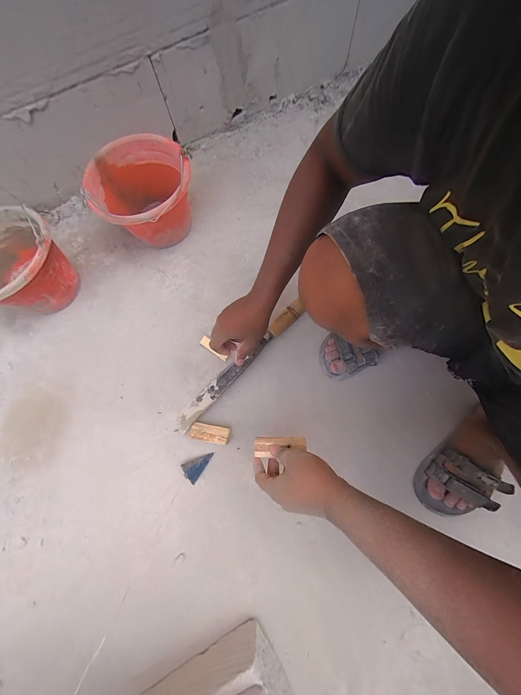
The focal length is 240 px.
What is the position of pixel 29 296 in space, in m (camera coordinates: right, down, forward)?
(-0.528, -0.116, 0.547)

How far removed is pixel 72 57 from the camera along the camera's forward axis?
0.479 meters

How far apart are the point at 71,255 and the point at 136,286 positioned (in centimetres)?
23.3

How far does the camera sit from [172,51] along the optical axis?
0.536 m

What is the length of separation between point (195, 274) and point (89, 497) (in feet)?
1.852

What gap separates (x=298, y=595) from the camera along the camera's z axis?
456 millimetres

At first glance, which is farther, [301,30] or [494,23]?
[301,30]

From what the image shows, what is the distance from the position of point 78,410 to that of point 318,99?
110.3 cm

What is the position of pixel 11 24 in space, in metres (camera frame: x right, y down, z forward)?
(-0.460, -0.597, 0.442)

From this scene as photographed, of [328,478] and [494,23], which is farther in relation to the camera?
[328,478]

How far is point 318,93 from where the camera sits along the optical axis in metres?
0.730

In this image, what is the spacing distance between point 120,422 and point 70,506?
187 mm

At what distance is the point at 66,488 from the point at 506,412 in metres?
0.795

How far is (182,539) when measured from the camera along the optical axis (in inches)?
19.09

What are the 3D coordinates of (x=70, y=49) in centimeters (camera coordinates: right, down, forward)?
(-36.9, -57.7, 46.4)

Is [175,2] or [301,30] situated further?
[301,30]

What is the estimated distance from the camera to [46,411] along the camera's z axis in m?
0.564

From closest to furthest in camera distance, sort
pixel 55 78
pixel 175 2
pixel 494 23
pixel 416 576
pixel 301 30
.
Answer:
1. pixel 494 23
2. pixel 416 576
3. pixel 175 2
4. pixel 55 78
5. pixel 301 30

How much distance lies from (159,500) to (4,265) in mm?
694

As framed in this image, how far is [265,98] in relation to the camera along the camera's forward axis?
2.296 ft

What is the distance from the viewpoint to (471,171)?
173 mm

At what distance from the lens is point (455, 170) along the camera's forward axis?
0.183 m

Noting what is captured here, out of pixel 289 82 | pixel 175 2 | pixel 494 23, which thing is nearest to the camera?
pixel 494 23
